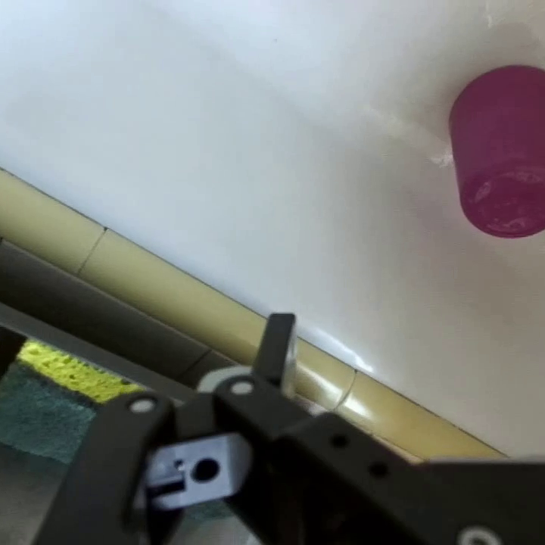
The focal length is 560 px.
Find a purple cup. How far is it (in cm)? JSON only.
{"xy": [515, 152], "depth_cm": 28.8}
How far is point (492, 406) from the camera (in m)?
0.353
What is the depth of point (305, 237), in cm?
31.7
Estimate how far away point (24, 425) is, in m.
0.224
